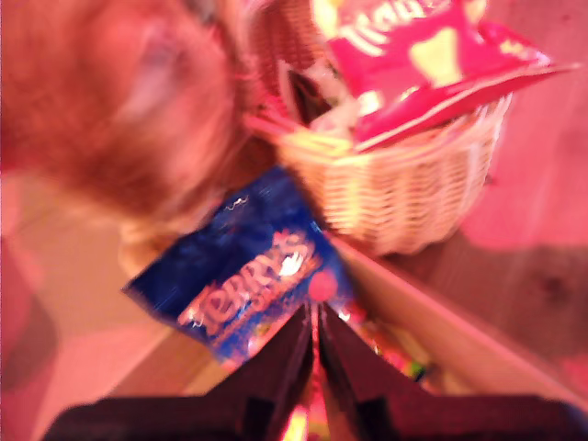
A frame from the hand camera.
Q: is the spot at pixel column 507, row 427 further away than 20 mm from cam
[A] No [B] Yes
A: B
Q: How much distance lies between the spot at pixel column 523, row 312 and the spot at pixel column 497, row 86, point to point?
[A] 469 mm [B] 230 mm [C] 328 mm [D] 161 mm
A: D
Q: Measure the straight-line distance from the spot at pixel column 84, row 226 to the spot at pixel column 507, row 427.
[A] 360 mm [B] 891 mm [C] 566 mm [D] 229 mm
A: A
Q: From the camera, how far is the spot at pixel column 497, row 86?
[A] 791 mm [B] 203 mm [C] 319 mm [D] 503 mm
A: B
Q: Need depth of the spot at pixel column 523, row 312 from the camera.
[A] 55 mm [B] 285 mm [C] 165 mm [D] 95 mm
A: B
